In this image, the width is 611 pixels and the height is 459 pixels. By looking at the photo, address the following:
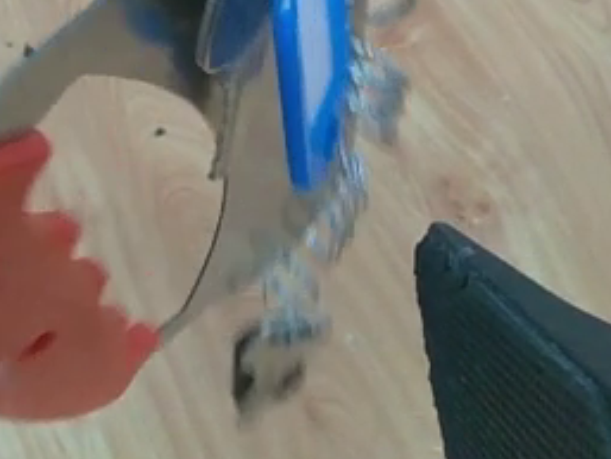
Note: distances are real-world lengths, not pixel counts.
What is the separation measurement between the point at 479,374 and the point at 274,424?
0.297 meters

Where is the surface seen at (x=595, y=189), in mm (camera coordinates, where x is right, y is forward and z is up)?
(124, 461, 19)

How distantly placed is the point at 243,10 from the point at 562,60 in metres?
0.398

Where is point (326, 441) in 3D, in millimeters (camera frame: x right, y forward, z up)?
(7, 408, -80)

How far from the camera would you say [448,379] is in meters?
0.134

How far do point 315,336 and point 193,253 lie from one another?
0.061 meters

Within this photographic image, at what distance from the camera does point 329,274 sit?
435 mm

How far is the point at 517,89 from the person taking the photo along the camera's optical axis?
0.477 m

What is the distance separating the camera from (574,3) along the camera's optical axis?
49.8cm

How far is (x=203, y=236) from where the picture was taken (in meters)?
0.435

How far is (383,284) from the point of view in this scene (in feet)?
1.427

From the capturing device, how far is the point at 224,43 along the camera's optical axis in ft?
0.373

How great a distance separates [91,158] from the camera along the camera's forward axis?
1.457 ft

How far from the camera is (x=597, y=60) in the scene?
0.486 meters

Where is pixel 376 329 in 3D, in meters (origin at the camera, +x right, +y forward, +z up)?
(0.028, 0.428, -0.039)
